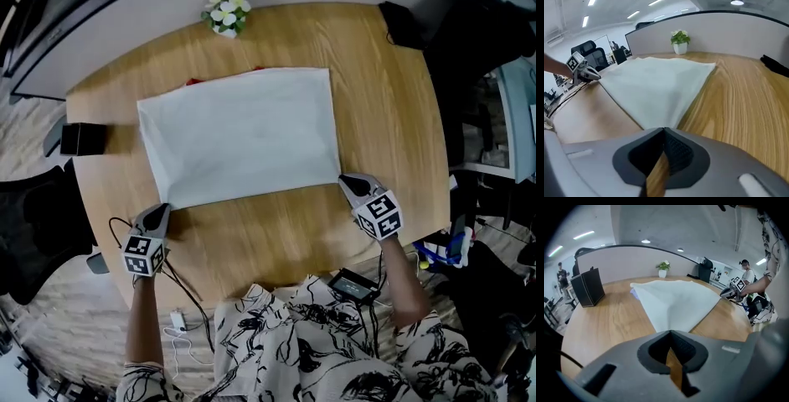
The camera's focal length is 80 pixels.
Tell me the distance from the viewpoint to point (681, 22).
36.7 centimetres.
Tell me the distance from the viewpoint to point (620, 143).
6.8 centimetres.
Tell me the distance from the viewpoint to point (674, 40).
38.5 centimetres.
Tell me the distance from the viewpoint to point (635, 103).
15.5 centimetres.
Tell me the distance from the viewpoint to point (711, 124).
11.2 centimetres.
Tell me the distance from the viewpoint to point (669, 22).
39.9 centimetres.
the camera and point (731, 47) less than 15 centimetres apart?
Nope.
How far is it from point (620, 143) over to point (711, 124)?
12.1 centimetres.
